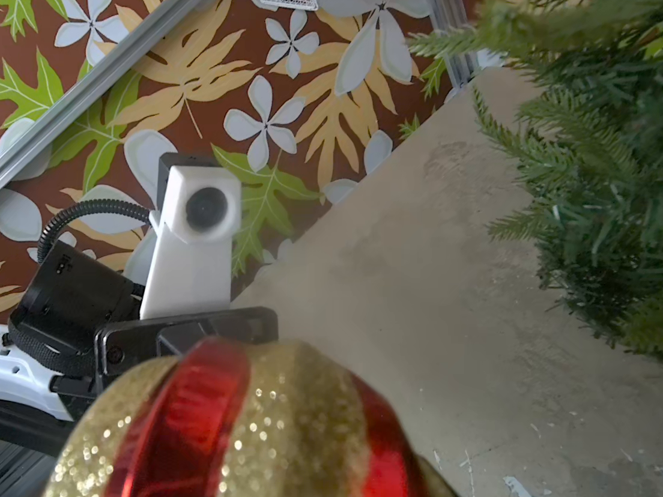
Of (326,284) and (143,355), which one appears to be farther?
(326,284)

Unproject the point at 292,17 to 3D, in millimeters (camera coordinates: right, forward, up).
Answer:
(-68, 653, 344)

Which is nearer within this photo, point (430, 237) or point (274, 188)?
point (430, 237)

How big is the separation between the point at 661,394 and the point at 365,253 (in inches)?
13.63

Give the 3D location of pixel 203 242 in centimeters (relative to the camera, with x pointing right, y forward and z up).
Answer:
(-6.6, 19.8, 0.3)

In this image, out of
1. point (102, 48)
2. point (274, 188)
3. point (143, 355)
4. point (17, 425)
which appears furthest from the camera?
point (274, 188)

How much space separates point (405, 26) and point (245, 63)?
309 millimetres

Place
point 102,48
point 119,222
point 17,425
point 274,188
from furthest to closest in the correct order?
point 274,188
point 119,222
point 102,48
point 17,425

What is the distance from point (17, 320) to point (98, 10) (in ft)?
1.482

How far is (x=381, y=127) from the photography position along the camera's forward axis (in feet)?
2.720

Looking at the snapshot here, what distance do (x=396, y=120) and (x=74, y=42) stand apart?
0.583m

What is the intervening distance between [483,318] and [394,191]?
0.273m

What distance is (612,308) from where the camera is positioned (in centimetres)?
23.8

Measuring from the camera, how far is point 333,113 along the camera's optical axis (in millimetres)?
759

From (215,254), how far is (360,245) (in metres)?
0.477

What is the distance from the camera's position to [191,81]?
59.8 centimetres

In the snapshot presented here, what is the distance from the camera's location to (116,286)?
24.2cm

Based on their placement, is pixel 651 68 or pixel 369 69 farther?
pixel 369 69

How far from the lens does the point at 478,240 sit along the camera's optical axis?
0.579m

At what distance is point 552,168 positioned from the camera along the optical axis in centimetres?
28.2

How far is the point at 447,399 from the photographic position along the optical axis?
0.465 metres

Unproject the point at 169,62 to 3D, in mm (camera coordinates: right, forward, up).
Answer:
(-243, 568, 261)

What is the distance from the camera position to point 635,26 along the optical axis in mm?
186
